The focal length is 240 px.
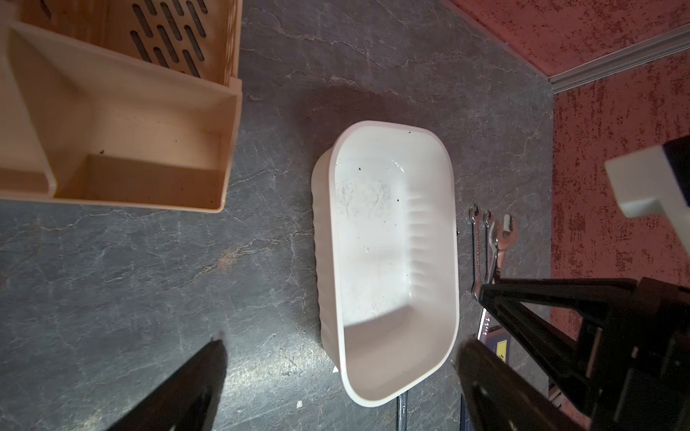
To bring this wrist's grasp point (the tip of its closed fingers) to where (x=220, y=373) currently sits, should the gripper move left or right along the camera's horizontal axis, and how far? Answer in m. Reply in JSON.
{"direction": "left", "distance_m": 0.047}

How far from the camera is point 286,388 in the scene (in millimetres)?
245

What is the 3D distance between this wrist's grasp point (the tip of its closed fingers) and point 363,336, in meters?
0.21

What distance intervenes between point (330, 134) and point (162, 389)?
0.24 meters

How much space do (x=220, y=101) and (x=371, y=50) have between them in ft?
0.76

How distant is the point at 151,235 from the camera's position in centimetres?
18.8

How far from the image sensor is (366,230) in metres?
0.29

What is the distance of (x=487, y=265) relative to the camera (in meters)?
0.44

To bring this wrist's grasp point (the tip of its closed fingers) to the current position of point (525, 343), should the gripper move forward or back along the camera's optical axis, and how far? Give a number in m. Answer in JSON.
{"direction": "forward", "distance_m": 0.072}

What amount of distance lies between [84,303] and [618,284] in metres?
0.35

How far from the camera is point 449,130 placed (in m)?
0.38

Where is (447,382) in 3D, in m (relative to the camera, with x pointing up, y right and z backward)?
(-0.249, 0.167, -0.382)

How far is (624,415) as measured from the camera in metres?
0.12

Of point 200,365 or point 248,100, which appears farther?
point 248,100

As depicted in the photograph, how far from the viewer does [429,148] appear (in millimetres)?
274

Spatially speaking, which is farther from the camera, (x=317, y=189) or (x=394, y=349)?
(x=394, y=349)

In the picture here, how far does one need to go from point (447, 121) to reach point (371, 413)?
399mm

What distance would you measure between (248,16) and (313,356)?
0.32m

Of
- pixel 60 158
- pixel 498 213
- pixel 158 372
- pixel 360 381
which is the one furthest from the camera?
pixel 498 213

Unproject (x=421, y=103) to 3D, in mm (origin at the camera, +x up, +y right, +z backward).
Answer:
(149, 114, -349)

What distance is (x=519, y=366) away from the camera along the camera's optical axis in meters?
0.51

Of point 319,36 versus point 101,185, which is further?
point 319,36

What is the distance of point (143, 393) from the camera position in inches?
7.31

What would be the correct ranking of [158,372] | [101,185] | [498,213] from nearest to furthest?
[101,185], [158,372], [498,213]

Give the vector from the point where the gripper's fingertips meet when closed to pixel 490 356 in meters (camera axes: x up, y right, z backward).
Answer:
(0.006, 0.050, 0.014)

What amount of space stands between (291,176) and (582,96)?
2.545 ft

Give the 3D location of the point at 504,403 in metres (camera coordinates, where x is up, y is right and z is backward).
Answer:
(-0.051, 0.047, -0.070)
